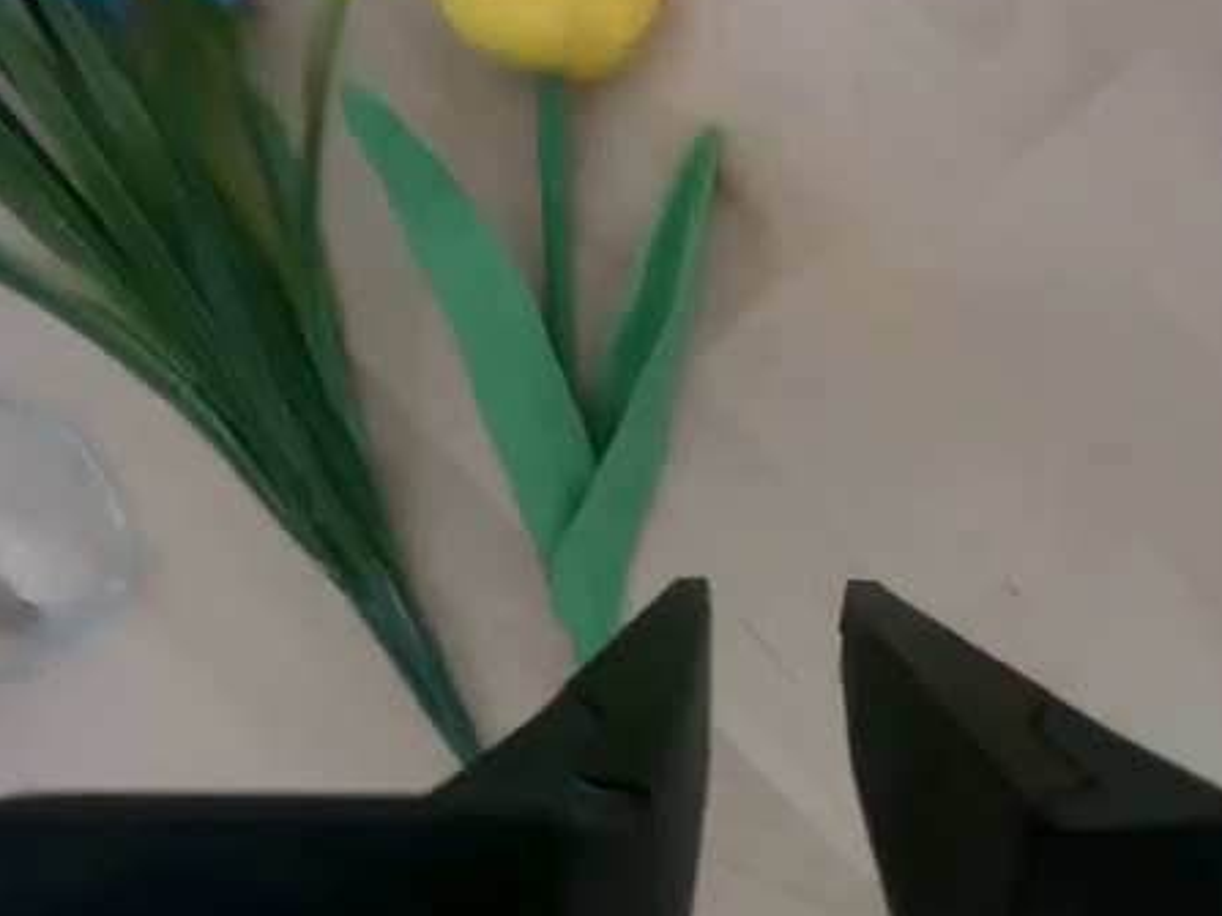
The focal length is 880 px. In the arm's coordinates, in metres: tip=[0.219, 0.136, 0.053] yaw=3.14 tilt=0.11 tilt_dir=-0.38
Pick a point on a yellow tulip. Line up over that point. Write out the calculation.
Yellow tulip: pixel (559, 15)
Going straight down, the gripper lands at: (789, 458)
Gap right in the picture ≈ -0.035 m
Gap up in the picture ≈ 0.072 m
Picture right, in the arm's axes = (cos(yaw), sin(yaw)) = (cos(3.14), sin(3.14)) = (-1.000, 0.002)
Picture up, in the arm's axes = (-sin(yaw), cos(yaw)) = (-0.002, -1.000)
Move = gap right · picture right + gap up · picture up = -0.035 · (-1.000, 0.002) + 0.072 · (-0.002, -1.000) = (0.035, -0.072) m
Goal = tip + move = (0.219, 0.136) + (0.035, -0.072) = (0.254, 0.064) m
Distance to move = √(0.035² + (-0.072)²) = 0.080 m
Already lined up (within 0.02 m)? 0.080 ≥ 0.02, so no
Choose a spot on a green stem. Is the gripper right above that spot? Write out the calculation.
Green stem: pixel (550, 86)
Going straight down, the gripper lands at: (789, 458)
Gap right in the picture ≈ -0.042 m
Gap up in the picture ≈ 0.065 m
Picture right, in the arm's axes = (cos(yaw), sin(yaw)) = (cos(3.14), sin(3.14)) = (-1.000, 0.002)
Picture up, in the arm's axes = (-sin(yaw), cos(yaw)) = (-0.002, -1.000)
Move = gap right · picture right + gap up · picture up = -0.042 · (-1.000, 0.002) + 0.065 · (-0.002, -1.000) = (0.042, -0.065) m
Goal = tip + move = (0.219, 0.136) + (0.042, -0.065) = (0.261, 0.071) m
Distance to move = √(0.042² + (-0.065)²) = 0.077 m
Lined up (within 0.02 m)? 0.077 ≥ 0.02, so no
